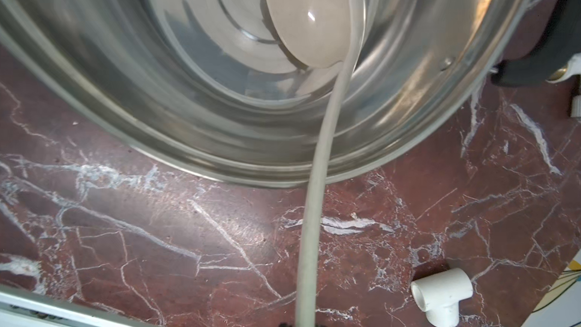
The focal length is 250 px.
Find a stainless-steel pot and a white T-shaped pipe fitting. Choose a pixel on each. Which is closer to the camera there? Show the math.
Stainless-steel pot: at (174, 65), depth ≈ 19.7 cm
White T-shaped pipe fitting: at (442, 289), depth ≈ 30.2 cm
Depths: 19.7 < 30.2
Closer: stainless-steel pot
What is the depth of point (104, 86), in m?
0.12
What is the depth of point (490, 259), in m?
0.34
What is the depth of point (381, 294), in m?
0.32
